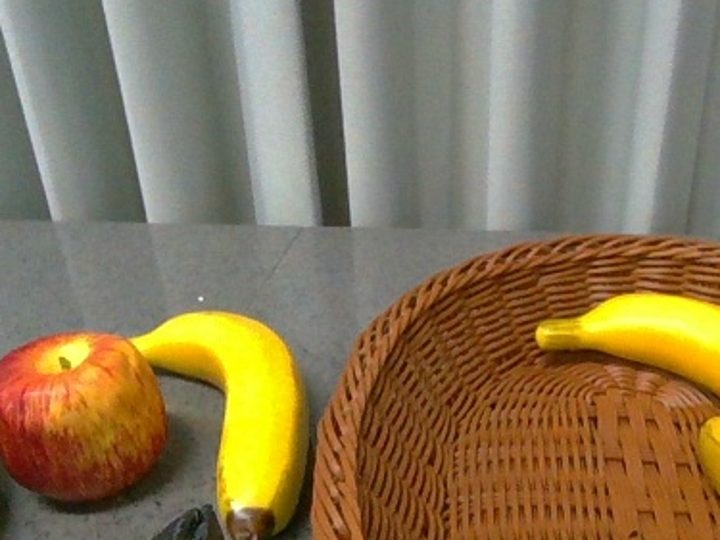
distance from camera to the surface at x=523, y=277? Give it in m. Roughly 0.403 metres.
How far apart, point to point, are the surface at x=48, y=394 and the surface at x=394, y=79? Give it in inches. Approximately 15.0 inches.
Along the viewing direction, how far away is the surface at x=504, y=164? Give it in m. The depth is 0.619 metres.
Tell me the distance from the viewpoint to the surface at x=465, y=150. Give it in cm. The surface at x=465, y=150 sits about 63.8 centimetres away.
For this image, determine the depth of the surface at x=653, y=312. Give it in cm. Approximately 37.9 centimetres.
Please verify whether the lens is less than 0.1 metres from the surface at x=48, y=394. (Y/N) N
